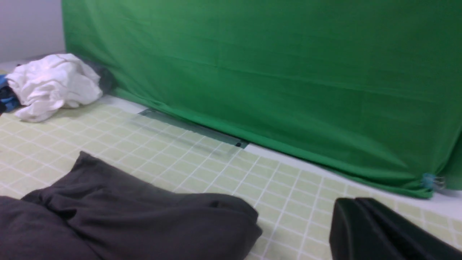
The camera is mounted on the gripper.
Question: Not the length, the width: how wide is the crumpled white garment?
[A] 199 millimeters
[B] 50 millimeters
[C] 100 millimeters
Answer: [A] 199 millimeters

Question: Work out how far the crumpled white garment is from the camera's viewpoint.
[A] 1158 millimeters
[B] 1720 millimeters
[C] 524 millimeters
[D] 779 millimeters
Answer: [D] 779 millimeters

